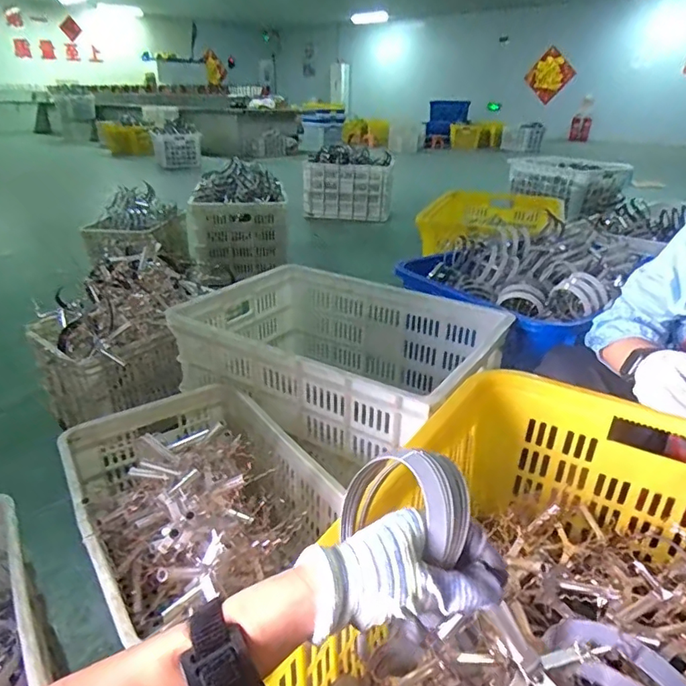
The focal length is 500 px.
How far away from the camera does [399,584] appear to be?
30.0cm

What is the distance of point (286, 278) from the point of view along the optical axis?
1.45 meters

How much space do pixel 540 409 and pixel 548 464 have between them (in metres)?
0.12

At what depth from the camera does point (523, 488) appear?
0.98m

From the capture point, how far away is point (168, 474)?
2.714ft

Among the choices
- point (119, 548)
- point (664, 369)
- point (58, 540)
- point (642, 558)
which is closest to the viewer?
point (664, 369)

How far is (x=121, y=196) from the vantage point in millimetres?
2503

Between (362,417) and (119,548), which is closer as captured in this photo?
(119,548)

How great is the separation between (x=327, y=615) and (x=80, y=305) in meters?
1.24

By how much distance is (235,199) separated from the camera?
2.51m

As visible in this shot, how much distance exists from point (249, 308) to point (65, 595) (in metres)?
0.80

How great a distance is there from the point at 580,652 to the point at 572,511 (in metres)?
0.69

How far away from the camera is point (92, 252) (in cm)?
254.5

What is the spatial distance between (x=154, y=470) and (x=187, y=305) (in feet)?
1.65

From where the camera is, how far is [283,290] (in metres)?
1.46

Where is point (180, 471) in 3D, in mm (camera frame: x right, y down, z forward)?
(-275, 217, 837)

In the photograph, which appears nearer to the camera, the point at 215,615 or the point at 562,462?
the point at 215,615

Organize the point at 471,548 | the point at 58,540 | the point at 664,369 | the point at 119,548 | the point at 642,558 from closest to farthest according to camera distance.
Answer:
the point at 471,548, the point at 664,369, the point at 119,548, the point at 642,558, the point at 58,540

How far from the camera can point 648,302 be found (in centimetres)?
94.1

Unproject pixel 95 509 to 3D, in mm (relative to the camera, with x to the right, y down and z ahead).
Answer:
(-400, 269, 797)

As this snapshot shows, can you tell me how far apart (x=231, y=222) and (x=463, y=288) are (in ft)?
4.67

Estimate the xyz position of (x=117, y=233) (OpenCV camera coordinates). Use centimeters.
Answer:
(-113.6, -54.7, 251.7)

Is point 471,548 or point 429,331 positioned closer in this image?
point 471,548
